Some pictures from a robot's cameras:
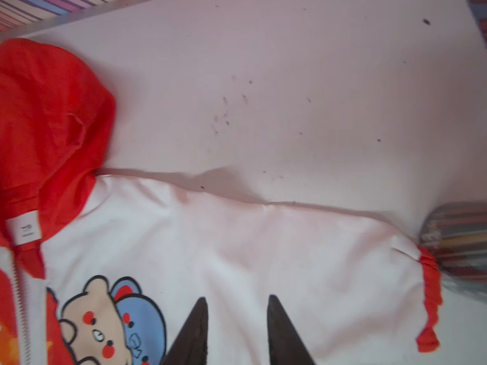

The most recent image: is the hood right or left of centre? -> Left
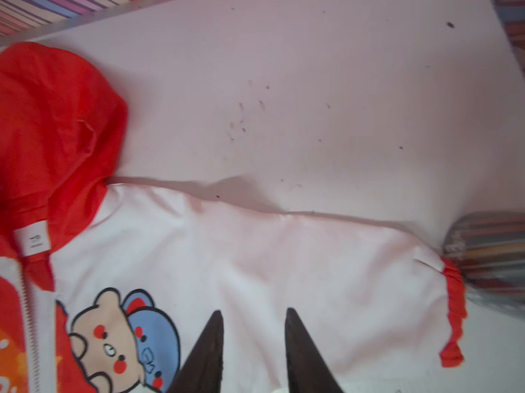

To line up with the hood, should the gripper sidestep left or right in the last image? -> Left
